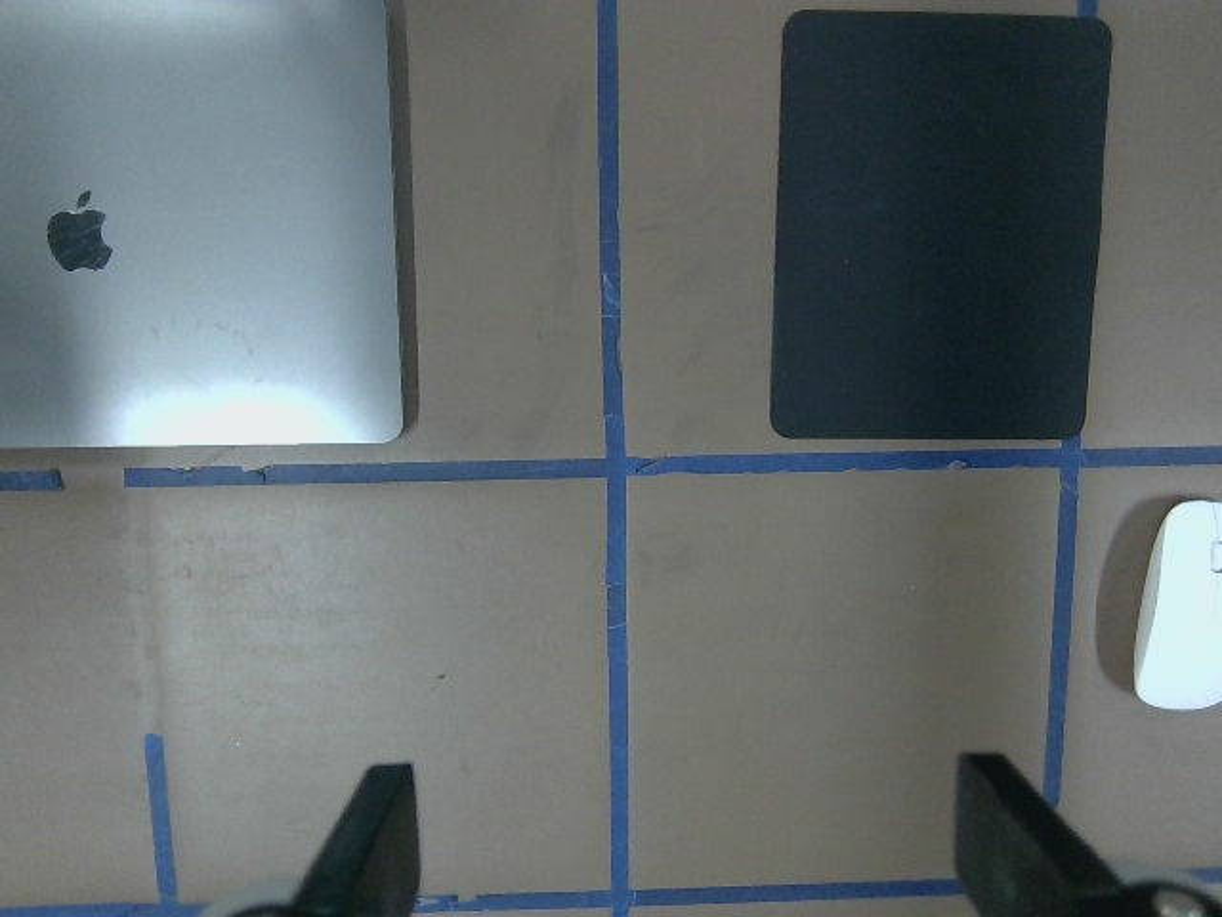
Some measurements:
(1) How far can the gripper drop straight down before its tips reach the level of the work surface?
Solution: roughly 29.9 centimetres
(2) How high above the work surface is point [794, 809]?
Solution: roughly 0.0 centimetres
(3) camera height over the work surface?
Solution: roughly 44.9 centimetres
